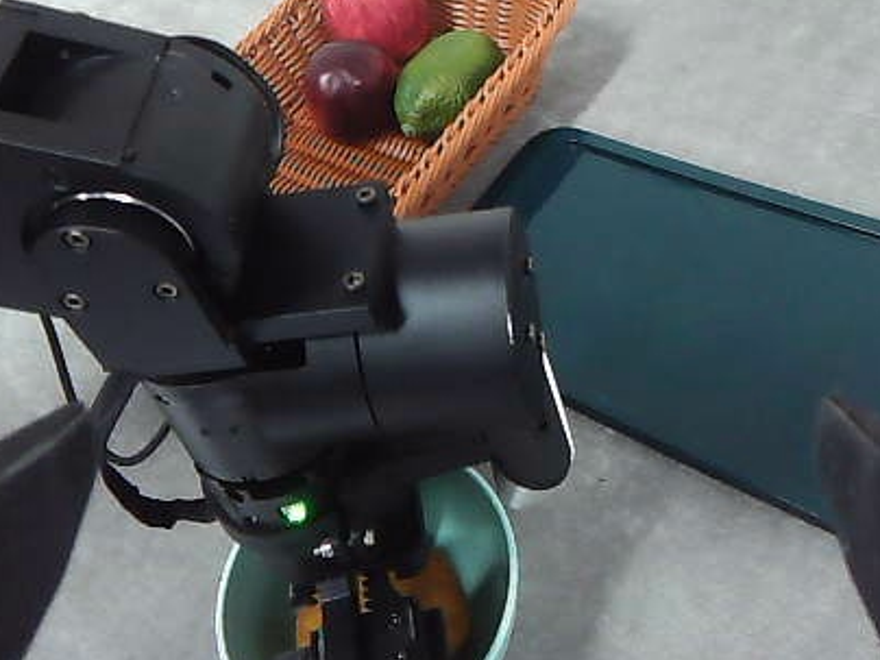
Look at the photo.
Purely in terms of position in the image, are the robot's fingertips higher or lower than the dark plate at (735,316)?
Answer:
In the image, the robot's fingertips appear lower than the dark plate at (735,316).
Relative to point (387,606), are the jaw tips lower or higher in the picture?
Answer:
In the picture, the jaw tips appear higher than point (387,606).
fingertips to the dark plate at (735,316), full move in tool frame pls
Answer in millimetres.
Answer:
Move the gripper 137 mm right, 159 mm down and 325 mm forward.
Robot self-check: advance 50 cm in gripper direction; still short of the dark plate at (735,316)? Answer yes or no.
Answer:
no
